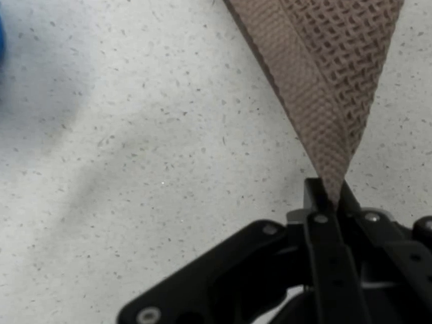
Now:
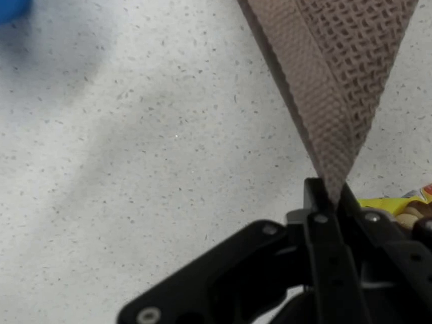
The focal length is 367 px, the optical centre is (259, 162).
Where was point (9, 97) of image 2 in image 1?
out of view
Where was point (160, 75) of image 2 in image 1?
[142, 119]
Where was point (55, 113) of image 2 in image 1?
[33, 164]
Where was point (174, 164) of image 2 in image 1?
[161, 213]
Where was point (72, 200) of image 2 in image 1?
[54, 256]
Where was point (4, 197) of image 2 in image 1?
out of view
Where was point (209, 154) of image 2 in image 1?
[199, 200]
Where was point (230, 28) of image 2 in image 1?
[214, 66]
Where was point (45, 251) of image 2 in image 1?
[26, 312]
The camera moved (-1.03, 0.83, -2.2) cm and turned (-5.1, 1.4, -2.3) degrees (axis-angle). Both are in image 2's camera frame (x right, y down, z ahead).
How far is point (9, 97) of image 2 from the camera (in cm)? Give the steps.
Match in image 1: out of view, so can't triangulate
Depth ≈ 25.1 cm
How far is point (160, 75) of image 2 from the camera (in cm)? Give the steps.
Match in image 1: (142, 119)
Lens distortion: small
Corrected for the turn = (142, 119) rotated by (5.1, -1.4, 2.3) degrees = (133, 80)
Parallax in x = 133 - 160 = -27 px
Pixels from centre = 133 - 259 = -126 px
Depth = (focal length * move right - pixels from centre * move ahead) / parallax = (367 * (-1.03) - (-126) * (-2.2)) / (-27) = (-378.01 - 277.2) / (-27) = -655.21 / (-27) = 24.3 cm
